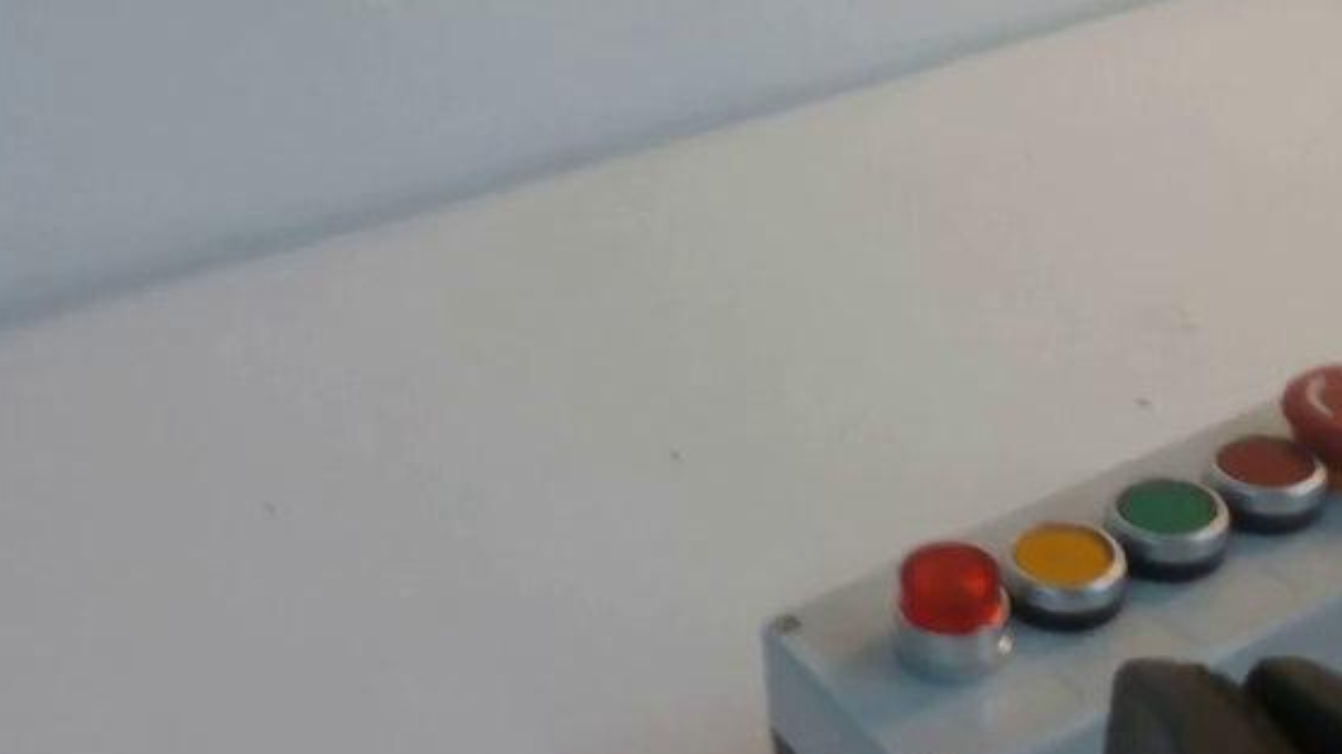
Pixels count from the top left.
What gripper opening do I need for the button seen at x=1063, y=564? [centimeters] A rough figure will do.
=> 3 centimeters
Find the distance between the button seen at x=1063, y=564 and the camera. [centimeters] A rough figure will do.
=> 35 centimeters
